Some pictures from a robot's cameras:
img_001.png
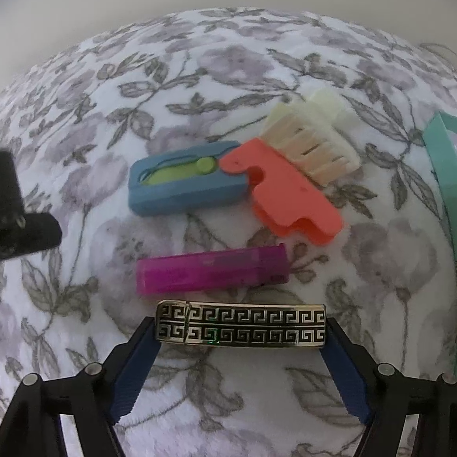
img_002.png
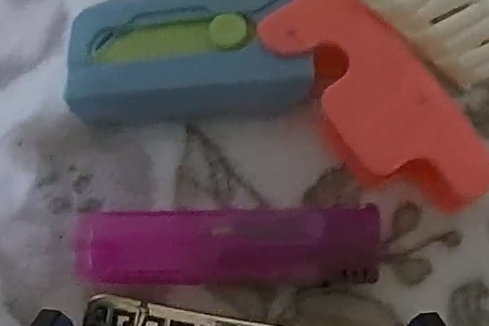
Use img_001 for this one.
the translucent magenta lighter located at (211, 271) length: 3 in.
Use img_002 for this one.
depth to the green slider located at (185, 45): 5 in.
